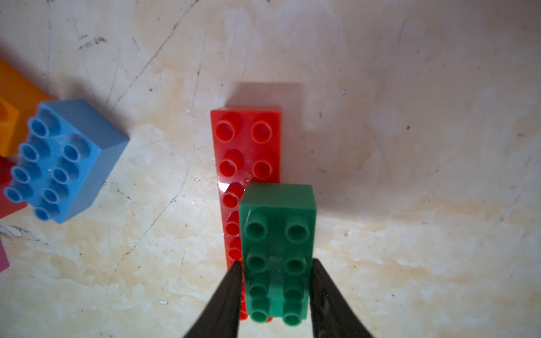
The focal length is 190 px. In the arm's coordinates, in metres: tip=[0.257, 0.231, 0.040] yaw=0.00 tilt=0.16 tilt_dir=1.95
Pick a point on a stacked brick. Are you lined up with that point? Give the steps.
Stacked brick: pixel (278, 248)
Spot straight below the gripper: (273, 274)
Error right in the image ~ 0.002 m
Error up in the image ~ 0.020 m
Image right, in the arm's axes = (cos(yaw), sin(yaw)) = (cos(0.00), sin(0.00)) = (1.000, 0.000)
Image up, in the arm's axes = (-sin(yaw), cos(yaw)) = (0.000, 1.000)
Move = error right * image right + error up * image up = 0.002 * (1.000, 0.000) + 0.020 * (0.000, 1.000) = (0.002, 0.020) m
Target = tip + move = (0.257, 0.231) + (0.002, 0.020) = (0.259, 0.251) m
Length of the move = sqrt(0.002**2 + 0.020**2) = 0.02010 m
Lined up (within 0.02 m)? 0.02010 >= 0.02, so no
